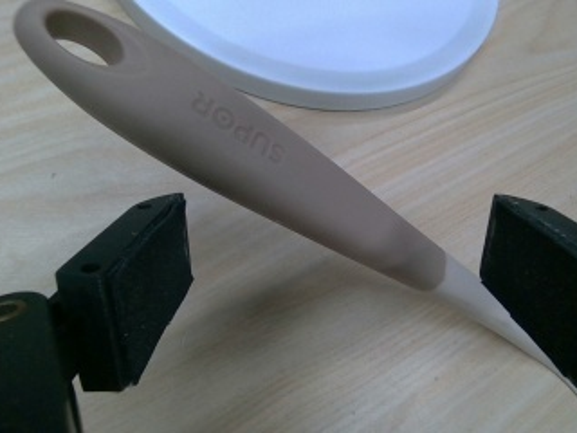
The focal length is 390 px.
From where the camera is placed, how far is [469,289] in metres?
0.13

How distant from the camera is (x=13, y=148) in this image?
14.1 centimetres

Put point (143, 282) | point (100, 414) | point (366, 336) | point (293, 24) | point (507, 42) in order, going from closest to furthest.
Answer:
point (143, 282)
point (100, 414)
point (366, 336)
point (293, 24)
point (507, 42)

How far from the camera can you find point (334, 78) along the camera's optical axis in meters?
0.16

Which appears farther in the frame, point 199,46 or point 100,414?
point 199,46

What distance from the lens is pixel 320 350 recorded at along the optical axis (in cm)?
13.6

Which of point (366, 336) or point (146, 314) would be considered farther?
point (366, 336)

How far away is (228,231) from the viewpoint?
0.14 m

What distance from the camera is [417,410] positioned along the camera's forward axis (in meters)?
0.14

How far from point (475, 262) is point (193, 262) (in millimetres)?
113

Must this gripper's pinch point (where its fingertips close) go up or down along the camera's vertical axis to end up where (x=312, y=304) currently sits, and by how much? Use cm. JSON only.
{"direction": "down", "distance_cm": 3.0}

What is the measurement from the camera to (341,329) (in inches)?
5.51

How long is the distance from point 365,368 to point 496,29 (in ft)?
0.64

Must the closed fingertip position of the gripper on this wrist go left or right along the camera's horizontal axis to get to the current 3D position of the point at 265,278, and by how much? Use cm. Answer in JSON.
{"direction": "left", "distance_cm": 2.4}

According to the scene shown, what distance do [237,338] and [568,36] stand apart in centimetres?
25.0

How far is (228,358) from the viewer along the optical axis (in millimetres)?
130

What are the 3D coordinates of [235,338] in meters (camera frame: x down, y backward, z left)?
(0.041, -0.133, 0.018)

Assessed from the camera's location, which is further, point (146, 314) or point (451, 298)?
point (451, 298)

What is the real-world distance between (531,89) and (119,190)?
20.5 centimetres

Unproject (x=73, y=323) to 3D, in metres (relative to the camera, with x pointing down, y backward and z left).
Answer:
(0.019, -0.070, 0.038)

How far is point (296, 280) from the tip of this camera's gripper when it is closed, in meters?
0.04

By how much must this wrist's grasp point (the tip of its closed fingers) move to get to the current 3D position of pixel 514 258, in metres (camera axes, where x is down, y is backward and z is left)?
(0.008, 0.022, -0.036)

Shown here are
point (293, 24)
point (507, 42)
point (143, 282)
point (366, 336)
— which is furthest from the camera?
point (507, 42)

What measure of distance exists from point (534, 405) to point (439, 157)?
106mm

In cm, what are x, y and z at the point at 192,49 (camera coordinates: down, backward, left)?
(-6.6, -15.7, 3.8)

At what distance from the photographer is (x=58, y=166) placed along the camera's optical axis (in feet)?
0.47
